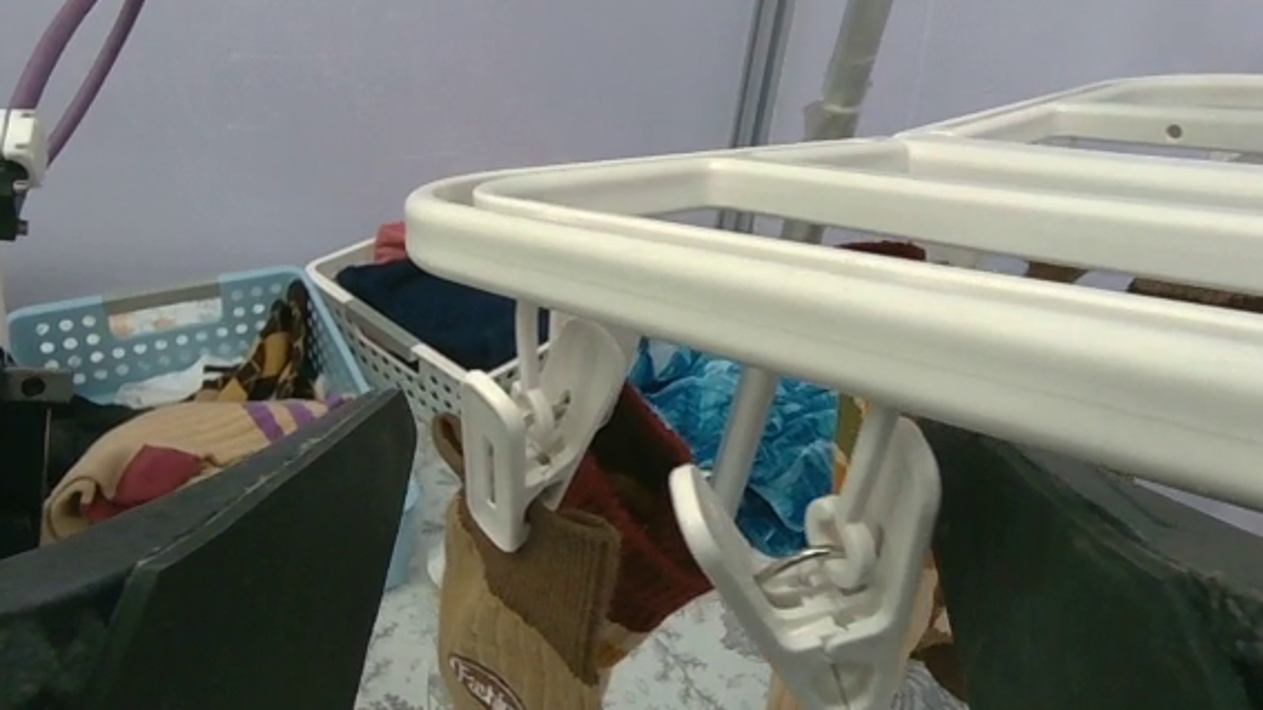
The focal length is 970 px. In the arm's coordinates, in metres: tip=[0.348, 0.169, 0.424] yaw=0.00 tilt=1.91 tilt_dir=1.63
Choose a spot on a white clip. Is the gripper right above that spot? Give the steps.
White clip: pixel (526, 426)
Spot straight below the gripper: (658, 400)
Error right in the picture ≈ -0.022 m
Error up in the picture ≈ 0.017 m (measured in the arm's xy plane; from this camera angle, the point appears below the landing spot)
Picture right, in the arm's axes = (cos(yaw), sin(yaw)) = (cos(0.00), sin(0.00)) = (1.000, 0.000)
Picture up, in the arm's axes = (-sin(yaw), cos(yaw)) = (0.000, 1.000)
Move = error right * picture right + error up * picture up = -0.022 * (1.000, 0.000) + 0.017 * (0.000, 1.000) = (-0.022, 0.017) m
Target = tip + move = (0.348, 0.169) + (-0.022, 0.017) = (0.326, 0.186) m
Distance to move = sqrt((-0.022)^2 + 0.017^2) = 0.028 m
Lined up (within 0.02 m)? 0.028 >= 0.02, so no
